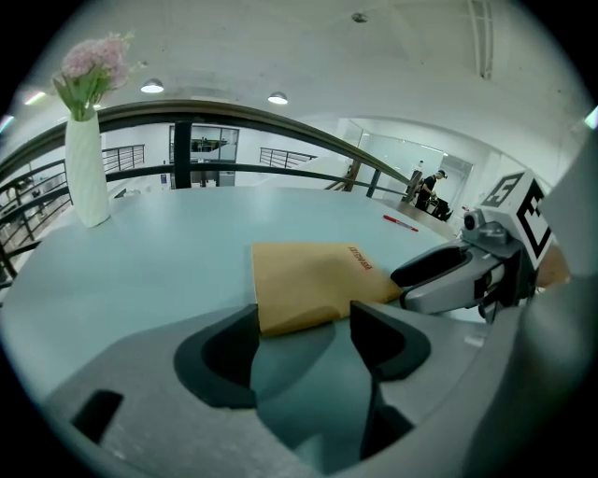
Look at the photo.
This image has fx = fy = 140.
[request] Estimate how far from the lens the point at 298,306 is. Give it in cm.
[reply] about 10.2 cm
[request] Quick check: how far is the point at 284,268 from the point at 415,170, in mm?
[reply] about 3067 mm
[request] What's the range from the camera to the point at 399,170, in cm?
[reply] about 372.2 cm
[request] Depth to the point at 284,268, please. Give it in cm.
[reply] about 12.3 cm
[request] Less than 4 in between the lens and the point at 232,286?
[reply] no
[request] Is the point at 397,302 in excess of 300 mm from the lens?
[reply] no
